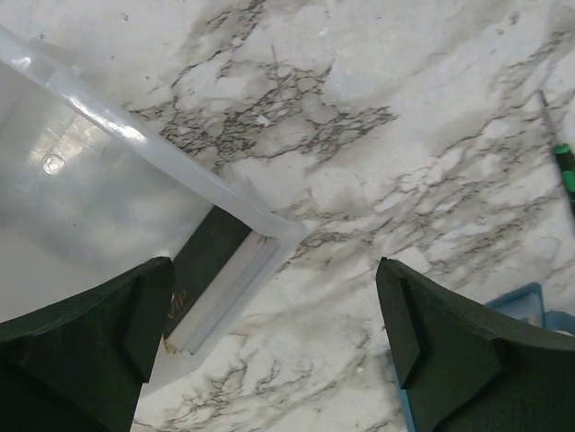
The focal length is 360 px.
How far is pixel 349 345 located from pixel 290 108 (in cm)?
19.5

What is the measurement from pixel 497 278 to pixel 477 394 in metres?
0.279

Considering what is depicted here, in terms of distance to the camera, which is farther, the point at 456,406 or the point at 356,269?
the point at 356,269

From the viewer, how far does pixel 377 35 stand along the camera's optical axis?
0.228 m

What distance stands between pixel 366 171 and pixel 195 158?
11.6cm

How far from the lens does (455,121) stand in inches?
10.14

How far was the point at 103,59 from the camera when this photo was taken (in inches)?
7.95

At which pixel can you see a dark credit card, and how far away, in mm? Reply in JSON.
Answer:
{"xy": [206, 259], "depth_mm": 219}

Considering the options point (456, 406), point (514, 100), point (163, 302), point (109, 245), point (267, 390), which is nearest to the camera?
point (456, 406)

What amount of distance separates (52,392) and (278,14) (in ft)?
0.695

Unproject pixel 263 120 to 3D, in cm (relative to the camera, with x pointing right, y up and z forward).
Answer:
(-1.5, 6.0, 23.0)

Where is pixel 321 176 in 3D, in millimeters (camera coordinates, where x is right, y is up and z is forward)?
(23, 27, 249)

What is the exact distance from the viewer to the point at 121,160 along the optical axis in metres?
0.218

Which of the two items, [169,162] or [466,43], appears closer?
[169,162]

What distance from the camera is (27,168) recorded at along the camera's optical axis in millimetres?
208

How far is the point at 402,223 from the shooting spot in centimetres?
27.4

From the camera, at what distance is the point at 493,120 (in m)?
0.264

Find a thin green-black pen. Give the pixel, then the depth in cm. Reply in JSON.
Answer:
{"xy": [570, 180], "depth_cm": 28.6}

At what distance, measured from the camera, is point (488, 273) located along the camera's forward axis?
1.010 feet
